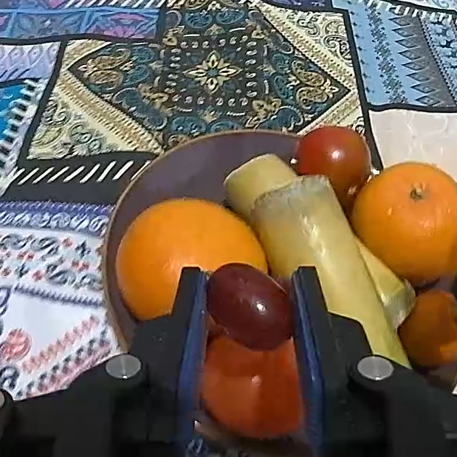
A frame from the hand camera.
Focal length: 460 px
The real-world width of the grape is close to 1.8 centimeters.
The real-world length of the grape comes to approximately 2.6 centimeters.
